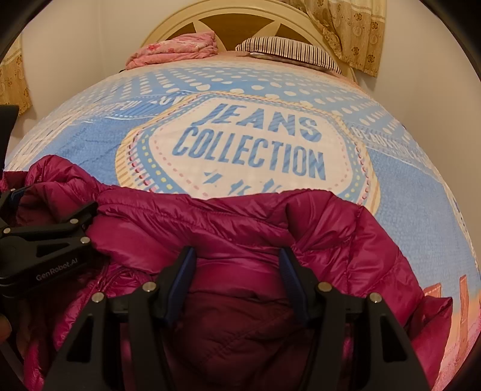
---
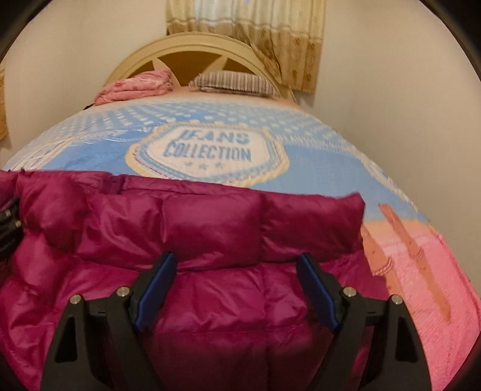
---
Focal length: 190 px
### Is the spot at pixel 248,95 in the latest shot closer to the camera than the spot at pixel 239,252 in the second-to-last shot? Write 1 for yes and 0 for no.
0

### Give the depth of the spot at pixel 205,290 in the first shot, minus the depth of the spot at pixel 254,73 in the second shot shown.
-1.162m

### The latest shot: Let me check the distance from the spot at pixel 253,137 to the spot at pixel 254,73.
1.265m

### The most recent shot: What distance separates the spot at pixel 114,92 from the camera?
0.883m

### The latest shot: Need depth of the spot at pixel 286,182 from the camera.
0.295m

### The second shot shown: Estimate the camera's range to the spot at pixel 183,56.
1.120m

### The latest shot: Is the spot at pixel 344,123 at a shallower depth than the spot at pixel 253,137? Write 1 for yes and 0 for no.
0

